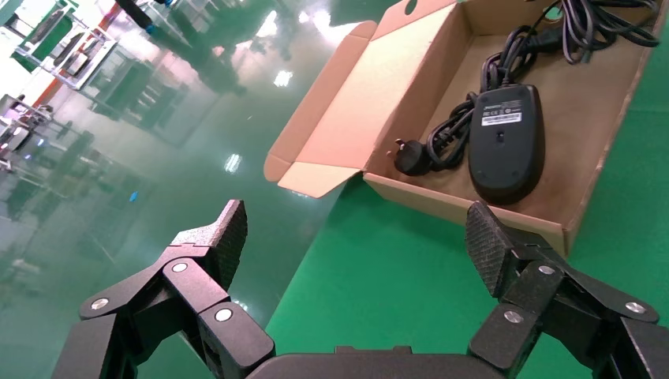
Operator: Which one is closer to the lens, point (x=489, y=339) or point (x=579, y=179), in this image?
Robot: point (x=489, y=339)
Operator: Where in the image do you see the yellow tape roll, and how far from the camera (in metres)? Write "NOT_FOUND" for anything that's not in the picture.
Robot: NOT_FOUND
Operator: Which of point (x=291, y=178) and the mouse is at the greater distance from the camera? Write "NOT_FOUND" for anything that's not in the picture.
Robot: point (x=291, y=178)
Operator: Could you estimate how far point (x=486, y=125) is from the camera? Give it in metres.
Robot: 0.290
